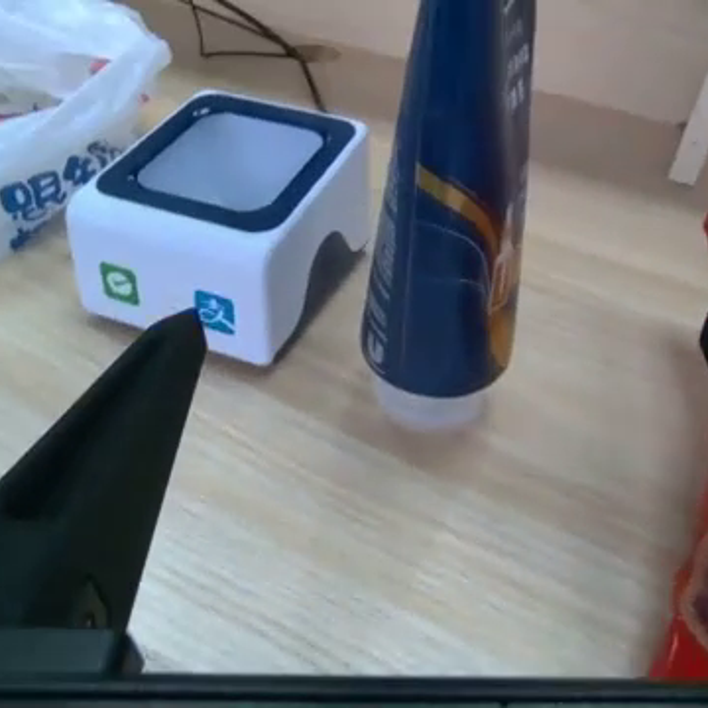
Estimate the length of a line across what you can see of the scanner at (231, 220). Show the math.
True size: about 12.3 cm
Edge pixels: (94, 178), (357, 259)
Size in pixels = sqrt((357 - 94)^2 + (259 - 178)^2) = 275 px
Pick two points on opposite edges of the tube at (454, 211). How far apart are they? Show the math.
True size: about 4.5 cm
Edge pixels: (382, 203), (525, 219)
Size in pixels = sqrt((525 - 382)^2 + (219 - 203)^2) = 144 px
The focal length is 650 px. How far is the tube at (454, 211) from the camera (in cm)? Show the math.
Depth = focal length * true size / size in pixels = 650 * 4.5 / 144 = 20.3 cm
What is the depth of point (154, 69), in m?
0.388
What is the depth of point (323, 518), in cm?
23.3
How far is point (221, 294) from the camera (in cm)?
25.7
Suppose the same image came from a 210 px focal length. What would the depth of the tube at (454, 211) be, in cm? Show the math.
Depth = focal length * true size / size in pixels = 210 * 4.5 / 144 = 6.6 cm
